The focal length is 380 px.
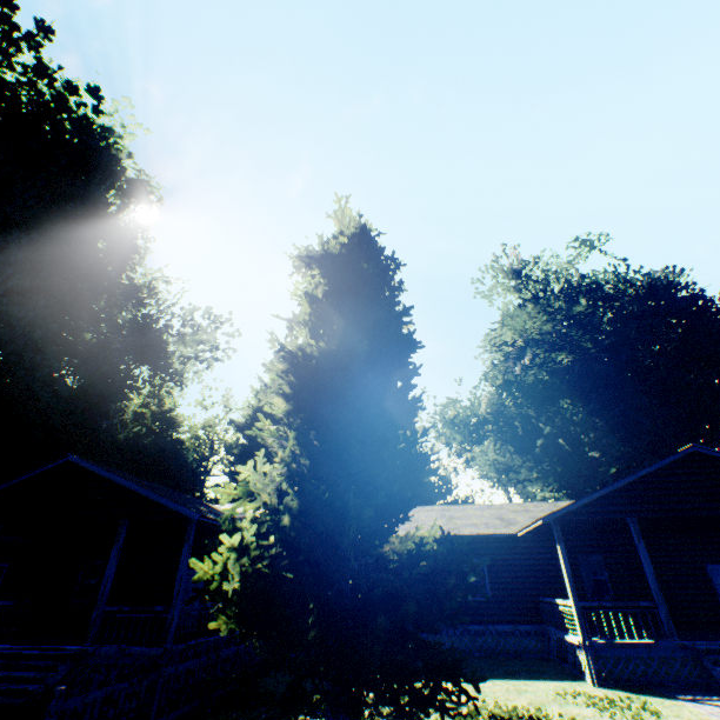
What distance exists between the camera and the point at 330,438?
7.81 m

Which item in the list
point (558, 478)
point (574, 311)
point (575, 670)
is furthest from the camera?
point (574, 311)

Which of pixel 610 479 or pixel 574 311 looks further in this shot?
pixel 574 311

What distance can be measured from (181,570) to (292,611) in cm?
649

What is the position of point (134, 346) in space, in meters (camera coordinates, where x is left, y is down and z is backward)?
(19.56, -1.17, -32.78)

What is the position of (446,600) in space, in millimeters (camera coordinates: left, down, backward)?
(-1777, 4934, -7743)

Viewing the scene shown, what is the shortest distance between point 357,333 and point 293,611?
605 cm

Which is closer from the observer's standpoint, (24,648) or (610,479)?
(24,648)

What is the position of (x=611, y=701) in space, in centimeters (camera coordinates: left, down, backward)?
(-633, 861, -951)

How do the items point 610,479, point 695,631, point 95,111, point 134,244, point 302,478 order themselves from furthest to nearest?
1. point 134,244
2. point 610,479
3. point 95,111
4. point 695,631
5. point 302,478

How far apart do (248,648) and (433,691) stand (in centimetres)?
699

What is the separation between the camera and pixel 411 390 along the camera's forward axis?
955 centimetres

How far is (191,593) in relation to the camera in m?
15.9

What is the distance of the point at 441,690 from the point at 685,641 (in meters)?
9.31

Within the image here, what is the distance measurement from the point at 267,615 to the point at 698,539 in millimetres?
19044

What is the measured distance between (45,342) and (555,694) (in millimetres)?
29827

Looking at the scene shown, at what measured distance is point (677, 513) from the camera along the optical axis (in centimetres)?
1273

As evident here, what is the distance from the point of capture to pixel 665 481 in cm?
1325

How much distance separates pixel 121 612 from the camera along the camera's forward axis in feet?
52.3

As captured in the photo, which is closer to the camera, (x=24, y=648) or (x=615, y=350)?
(x=24, y=648)

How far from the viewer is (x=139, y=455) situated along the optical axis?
108 feet

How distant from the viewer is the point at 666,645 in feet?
36.3

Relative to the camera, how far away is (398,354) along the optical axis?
30.1 feet
